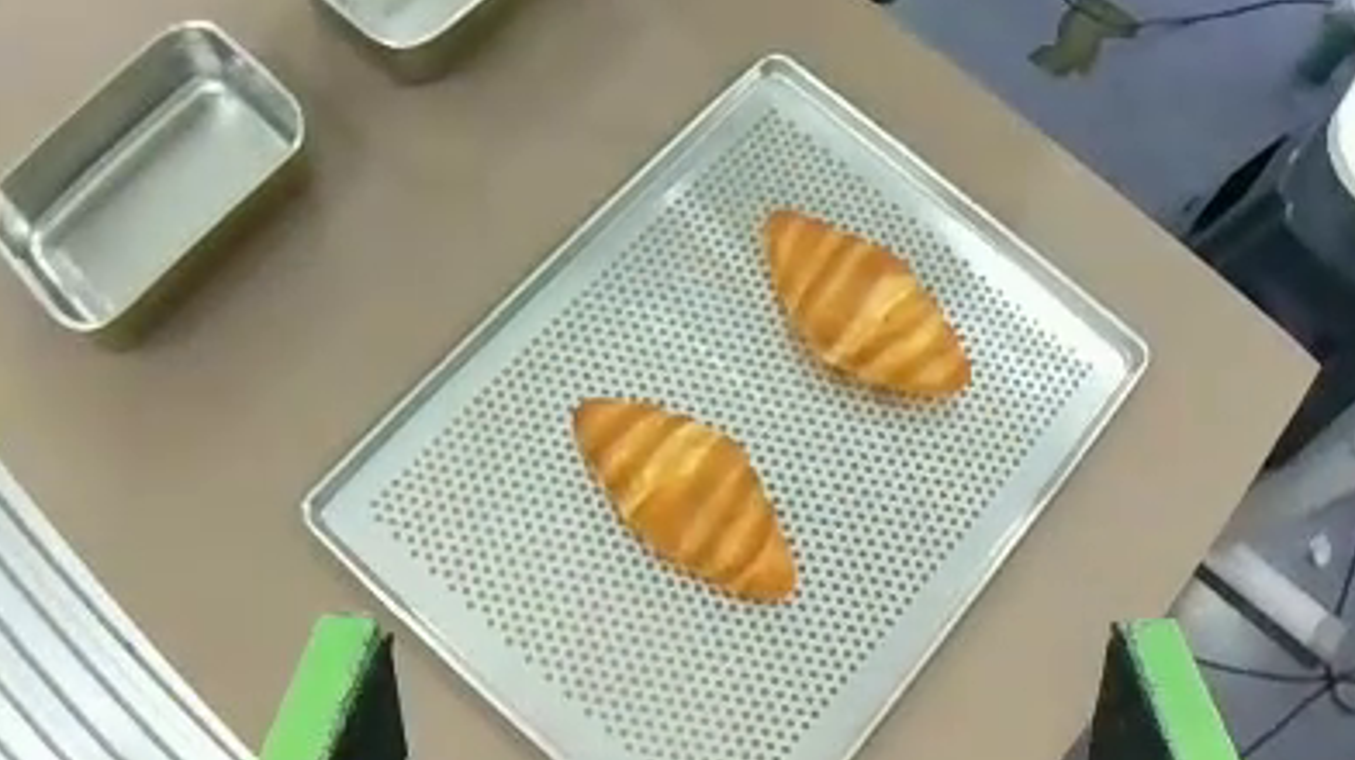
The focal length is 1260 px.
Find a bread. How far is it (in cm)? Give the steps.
Pixel: (686, 485)
Edges: (586, 402), (794, 584)
Size in the image = sqrt((794 - 586)**2 + (584 - 402)**2) = 276 px
Physical size ~ 14.6 cm
Distance from the camera = focal length * physical size / size in the image = 1260 * 14.6 / 276 = 66.7 cm
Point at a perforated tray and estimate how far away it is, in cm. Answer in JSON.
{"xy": [699, 709], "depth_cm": 63.5}
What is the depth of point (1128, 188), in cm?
186.0
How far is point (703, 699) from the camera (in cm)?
63.8
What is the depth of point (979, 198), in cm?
77.7
